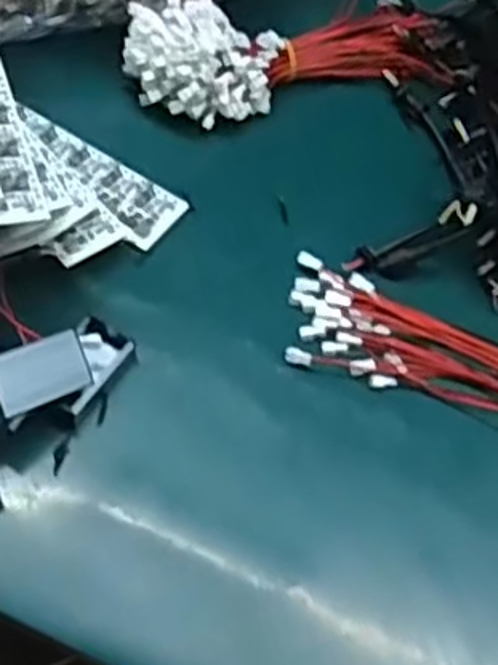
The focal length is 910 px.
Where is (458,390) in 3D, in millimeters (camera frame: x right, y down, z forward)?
(108, 30, 465)

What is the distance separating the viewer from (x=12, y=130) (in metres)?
0.44

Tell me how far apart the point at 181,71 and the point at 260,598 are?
293mm

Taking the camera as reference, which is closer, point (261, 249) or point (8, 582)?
point (8, 582)

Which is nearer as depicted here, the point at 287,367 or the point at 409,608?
the point at 409,608

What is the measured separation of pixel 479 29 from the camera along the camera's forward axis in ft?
1.87

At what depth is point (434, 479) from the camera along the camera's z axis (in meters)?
0.44

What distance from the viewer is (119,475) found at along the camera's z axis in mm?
435

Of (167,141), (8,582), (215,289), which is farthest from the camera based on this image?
(167,141)

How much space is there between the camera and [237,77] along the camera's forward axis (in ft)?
1.74

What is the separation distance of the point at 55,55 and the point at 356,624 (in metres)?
0.37

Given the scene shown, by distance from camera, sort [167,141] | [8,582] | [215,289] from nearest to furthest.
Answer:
[8,582] → [215,289] → [167,141]

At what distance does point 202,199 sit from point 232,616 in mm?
236

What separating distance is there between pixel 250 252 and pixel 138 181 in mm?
76

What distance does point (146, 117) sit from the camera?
0.55m

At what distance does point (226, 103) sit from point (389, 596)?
0.959 feet

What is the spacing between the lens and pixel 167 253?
1.638 feet

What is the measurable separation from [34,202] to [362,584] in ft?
0.75

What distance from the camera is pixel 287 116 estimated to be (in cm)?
55.6

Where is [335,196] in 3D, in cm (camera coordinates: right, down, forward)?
(5.0, -7.9, 53.1)

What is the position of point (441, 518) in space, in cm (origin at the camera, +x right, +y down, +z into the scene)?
(9.2, 8.9, 43.1)

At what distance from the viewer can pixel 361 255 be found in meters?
0.50

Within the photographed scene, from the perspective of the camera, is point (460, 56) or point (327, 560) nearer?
point (327, 560)
